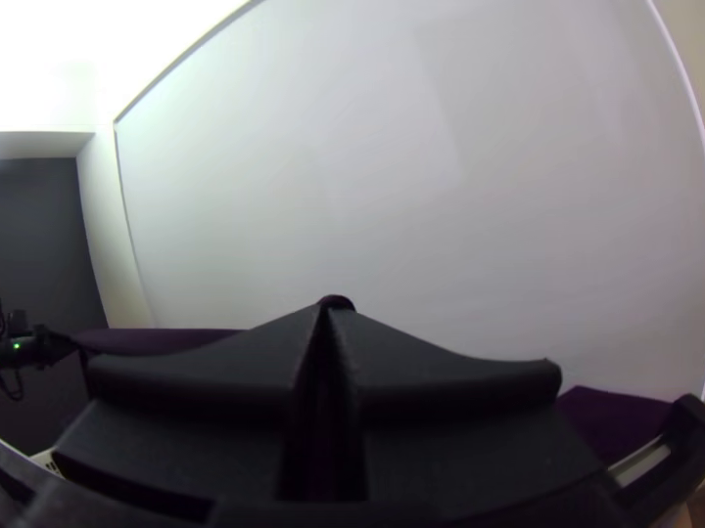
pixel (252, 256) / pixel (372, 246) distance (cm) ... 36
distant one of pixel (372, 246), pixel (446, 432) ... pixel (372, 246)
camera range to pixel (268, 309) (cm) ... 92
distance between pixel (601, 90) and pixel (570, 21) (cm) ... 17
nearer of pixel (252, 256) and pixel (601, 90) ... pixel (601, 90)
